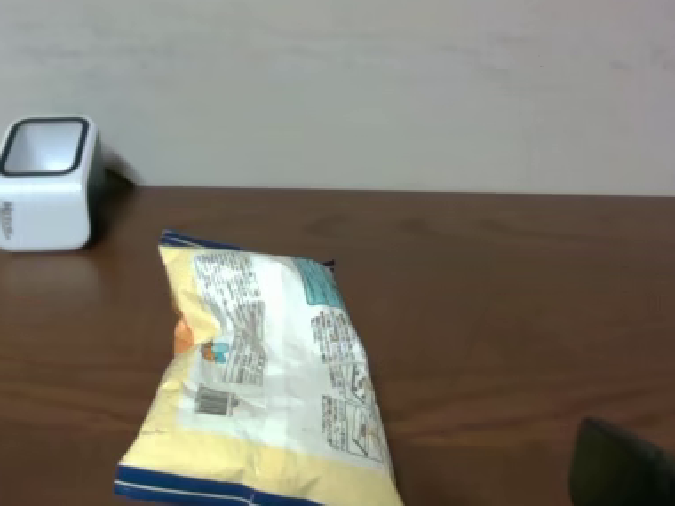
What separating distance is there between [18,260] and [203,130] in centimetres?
22.2

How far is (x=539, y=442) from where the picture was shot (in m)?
0.320

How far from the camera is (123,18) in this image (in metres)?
0.525

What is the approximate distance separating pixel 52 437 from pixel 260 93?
380 millimetres

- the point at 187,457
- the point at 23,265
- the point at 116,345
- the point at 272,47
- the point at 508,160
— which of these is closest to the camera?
the point at 187,457

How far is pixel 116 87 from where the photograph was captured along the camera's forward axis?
556 millimetres

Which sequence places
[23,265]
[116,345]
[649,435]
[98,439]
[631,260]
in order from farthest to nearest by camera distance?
[631,260] → [23,265] → [116,345] → [649,435] → [98,439]

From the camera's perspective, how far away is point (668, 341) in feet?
1.343

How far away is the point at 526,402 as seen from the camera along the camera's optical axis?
0.347 metres

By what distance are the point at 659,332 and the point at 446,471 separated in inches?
8.17

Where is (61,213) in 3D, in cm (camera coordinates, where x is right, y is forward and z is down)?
(-23.1, 45.7, -3.3)

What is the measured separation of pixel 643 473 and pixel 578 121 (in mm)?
569

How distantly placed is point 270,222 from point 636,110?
0.364 meters

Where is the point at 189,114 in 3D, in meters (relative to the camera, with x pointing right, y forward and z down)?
(-0.150, 0.572, -0.140)

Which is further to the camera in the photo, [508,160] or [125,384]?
[508,160]

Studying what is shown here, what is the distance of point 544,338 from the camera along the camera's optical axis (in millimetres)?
405

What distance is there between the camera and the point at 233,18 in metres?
0.530

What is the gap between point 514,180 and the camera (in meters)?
0.620

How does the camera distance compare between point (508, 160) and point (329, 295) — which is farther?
point (508, 160)

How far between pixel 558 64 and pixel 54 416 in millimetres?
518

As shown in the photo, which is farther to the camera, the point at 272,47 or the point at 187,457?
the point at 272,47

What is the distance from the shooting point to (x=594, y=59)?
564 mm

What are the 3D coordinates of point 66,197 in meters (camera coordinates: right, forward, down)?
(-0.223, 0.452, -0.046)
